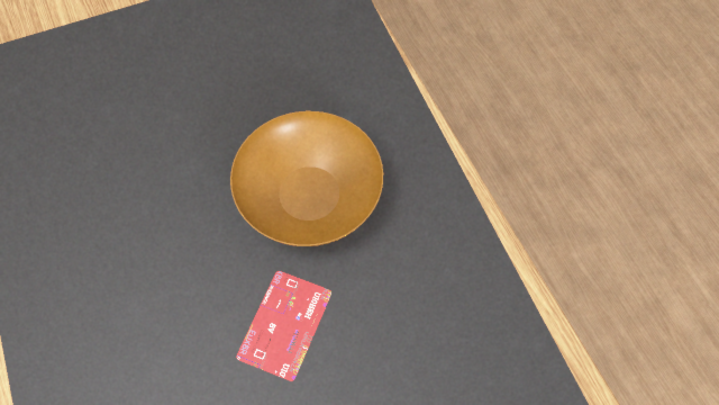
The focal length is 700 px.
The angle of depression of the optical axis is 64°.
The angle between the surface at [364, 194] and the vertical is 51°.
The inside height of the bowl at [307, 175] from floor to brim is 3.6 cm.
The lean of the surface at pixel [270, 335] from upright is 90°.
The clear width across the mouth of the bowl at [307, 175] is 13.6 cm.
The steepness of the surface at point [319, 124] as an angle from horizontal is 51°.
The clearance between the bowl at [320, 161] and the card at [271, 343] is 3.1 cm.
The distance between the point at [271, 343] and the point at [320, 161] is 18.1 cm.
